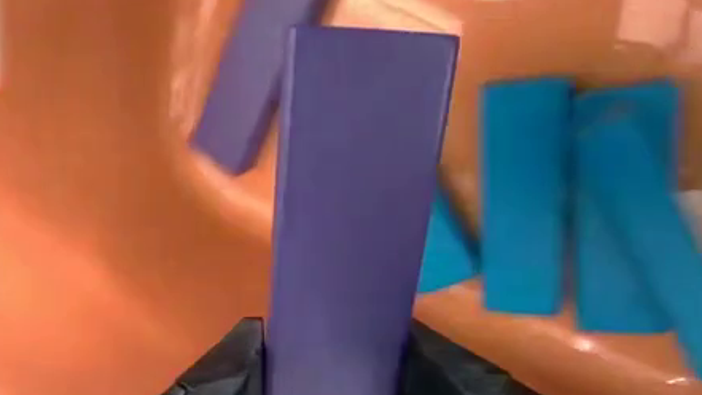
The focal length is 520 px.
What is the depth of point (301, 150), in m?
0.077
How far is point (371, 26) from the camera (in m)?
0.172
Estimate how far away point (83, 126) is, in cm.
17.6
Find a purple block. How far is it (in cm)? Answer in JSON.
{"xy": [368, 77], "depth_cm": 7.3}
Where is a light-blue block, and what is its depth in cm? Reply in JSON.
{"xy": [527, 104], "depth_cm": 15.1}
